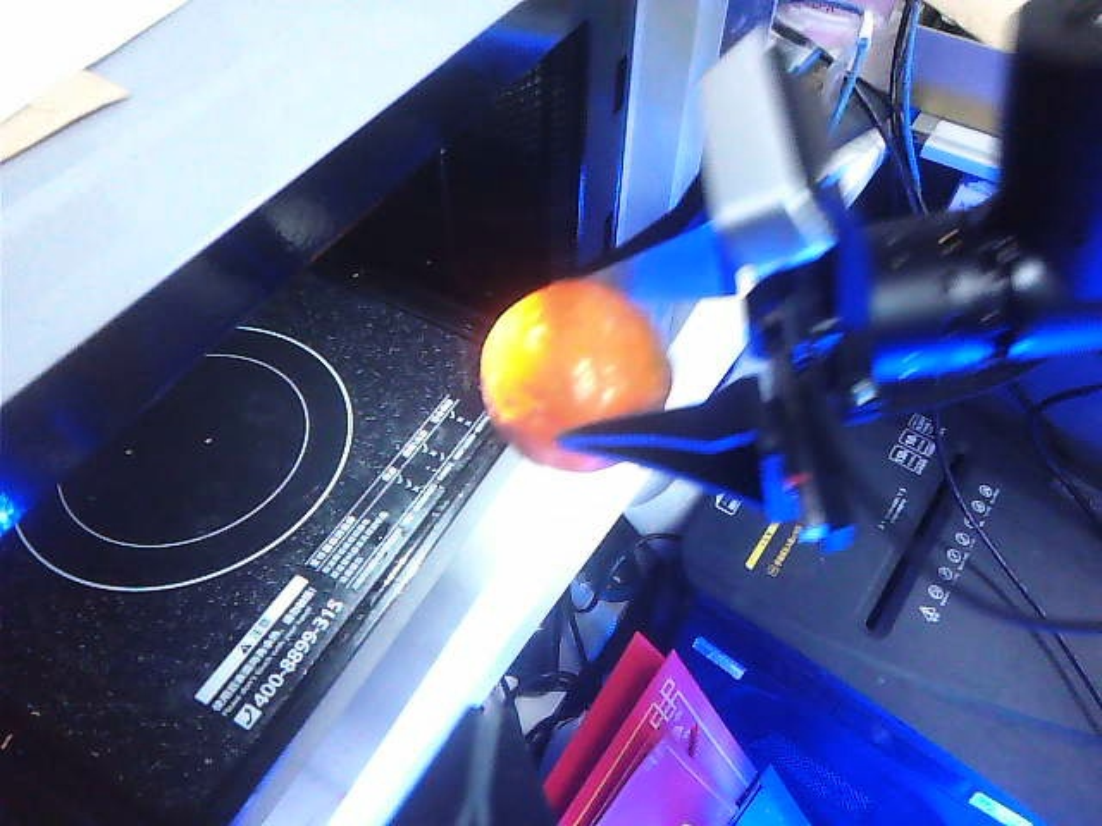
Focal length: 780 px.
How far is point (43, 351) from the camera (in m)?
0.139
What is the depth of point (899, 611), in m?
0.653
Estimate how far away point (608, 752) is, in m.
0.576
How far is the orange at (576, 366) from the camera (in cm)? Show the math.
True size ≈ 7.0 cm
Edges: (506, 437), (636, 307)
Size in the image = sqrt((636 - 506)^2 + (437 - 307)^2) = 184 px
Depth = focal length * true size / size in the image = 780 * 7.0 / 184 = 29.7 cm
